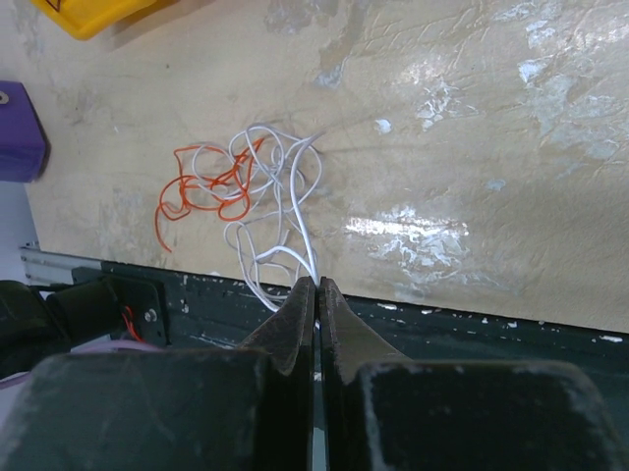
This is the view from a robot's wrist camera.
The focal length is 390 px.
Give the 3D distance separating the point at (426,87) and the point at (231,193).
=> Roughly 17.1 cm.
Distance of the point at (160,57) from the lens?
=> Roughly 32.3 cm.
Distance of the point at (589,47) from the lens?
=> Roughly 16.2 cm.
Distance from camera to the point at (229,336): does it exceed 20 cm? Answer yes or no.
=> Yes.
